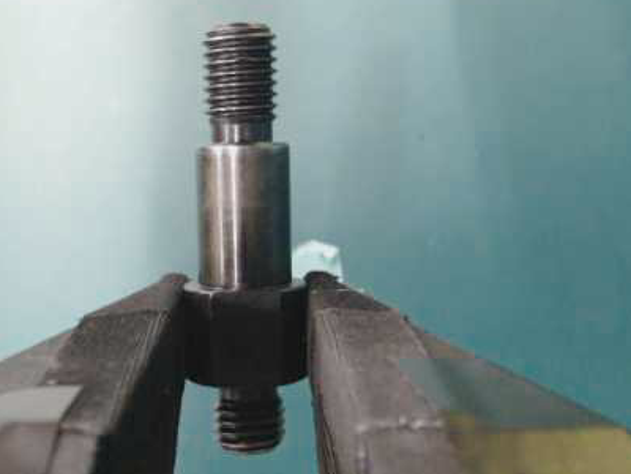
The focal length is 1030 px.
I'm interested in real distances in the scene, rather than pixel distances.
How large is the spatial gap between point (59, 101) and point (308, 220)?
69 millimetres

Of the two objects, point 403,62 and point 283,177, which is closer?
point 283,177

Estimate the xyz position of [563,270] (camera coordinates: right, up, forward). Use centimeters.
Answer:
(5.3, -0.7, 22.0)

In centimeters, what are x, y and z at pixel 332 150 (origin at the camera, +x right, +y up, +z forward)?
(0.4, 2.0, 23.5)

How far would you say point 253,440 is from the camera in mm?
155

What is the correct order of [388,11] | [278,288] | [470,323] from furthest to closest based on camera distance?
[388,11] > [470,323] > [278,288]

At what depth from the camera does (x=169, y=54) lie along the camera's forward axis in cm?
24.9

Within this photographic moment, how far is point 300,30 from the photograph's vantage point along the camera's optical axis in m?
0.250

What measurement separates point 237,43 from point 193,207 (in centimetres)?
7.9

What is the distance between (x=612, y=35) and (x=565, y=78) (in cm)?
1.7

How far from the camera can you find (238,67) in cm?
15.6

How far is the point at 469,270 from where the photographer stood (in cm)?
22.1

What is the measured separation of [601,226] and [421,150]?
4.2 cm

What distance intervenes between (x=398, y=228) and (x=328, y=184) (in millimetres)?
19

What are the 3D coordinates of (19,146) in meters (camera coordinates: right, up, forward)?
(-0.070, 0.021, 0.240)

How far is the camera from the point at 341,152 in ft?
0.769

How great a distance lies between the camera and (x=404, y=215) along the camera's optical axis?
0.744 ft

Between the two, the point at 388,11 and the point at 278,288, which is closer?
the point at 278,288

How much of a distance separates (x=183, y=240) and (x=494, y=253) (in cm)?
6.8

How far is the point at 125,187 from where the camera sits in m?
0.233

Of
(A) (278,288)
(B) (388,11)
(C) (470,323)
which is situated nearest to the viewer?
(A) (278,288)

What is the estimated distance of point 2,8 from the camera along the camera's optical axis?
0.844ft

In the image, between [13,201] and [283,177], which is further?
[13,201]
